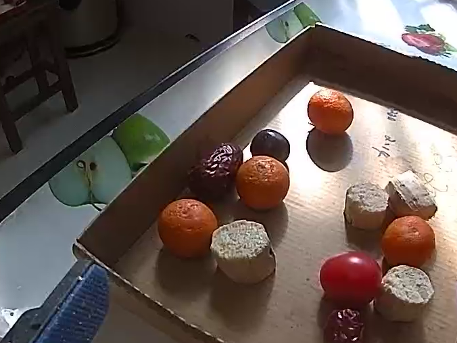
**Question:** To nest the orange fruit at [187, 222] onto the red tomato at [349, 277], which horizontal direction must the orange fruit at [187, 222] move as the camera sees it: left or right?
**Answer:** right

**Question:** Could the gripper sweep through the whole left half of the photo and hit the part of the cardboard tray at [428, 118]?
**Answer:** no

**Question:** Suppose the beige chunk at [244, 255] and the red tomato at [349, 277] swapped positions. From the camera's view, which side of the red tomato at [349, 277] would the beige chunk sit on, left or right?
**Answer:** right

